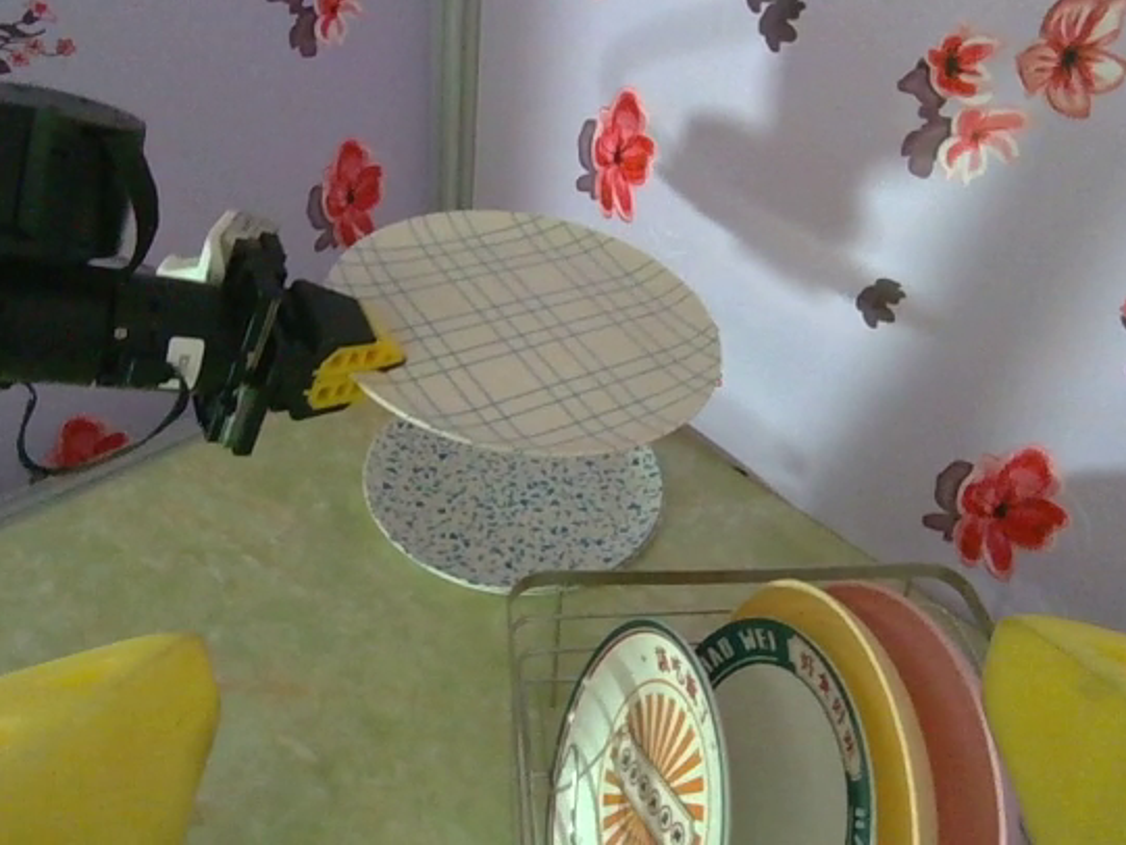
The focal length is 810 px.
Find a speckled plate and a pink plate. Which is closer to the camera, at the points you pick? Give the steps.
Speckled plate: pixel (483, 517), depth ≈ 65.5 cm
Pink plate: pixel (941, 679), depth ≈ 36.0 cm
Comparison: 36.0 < 65.5
Answer: pink plate
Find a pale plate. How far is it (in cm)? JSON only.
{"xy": [642, 762], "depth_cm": 41.9}
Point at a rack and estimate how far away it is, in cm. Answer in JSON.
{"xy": [563, 610], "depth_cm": 60.8}
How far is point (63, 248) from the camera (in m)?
0.324
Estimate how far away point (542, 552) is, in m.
0.633
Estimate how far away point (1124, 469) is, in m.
0.522
